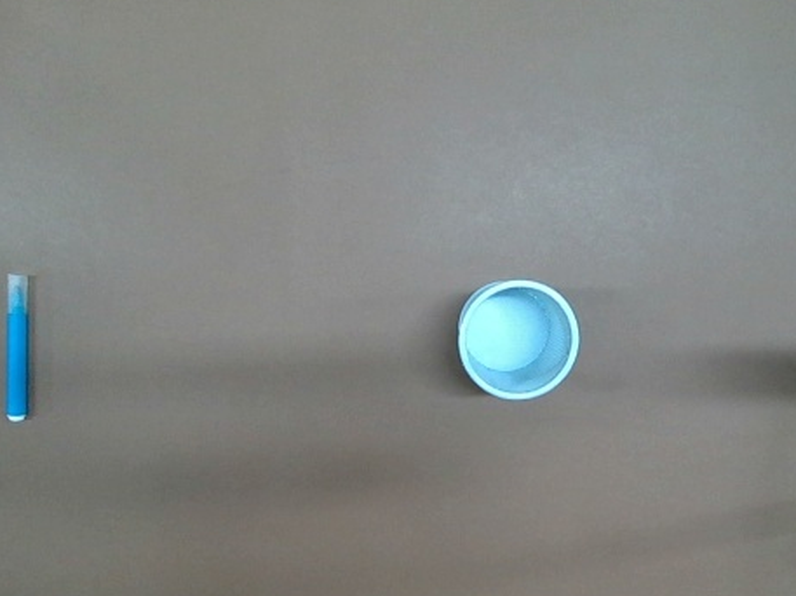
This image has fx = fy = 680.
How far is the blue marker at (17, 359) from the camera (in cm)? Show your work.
Real size ≈ 12.9 cm
Edges: (17, 276), (17, 420)
Apparent size = 420 - 276 = 144 px
Depth = focal length × real size / apparent size = 680 × 12.9 / 144 = 60.9 cm
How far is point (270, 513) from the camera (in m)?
0.632
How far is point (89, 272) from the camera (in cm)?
59.0
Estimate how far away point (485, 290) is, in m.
0.535
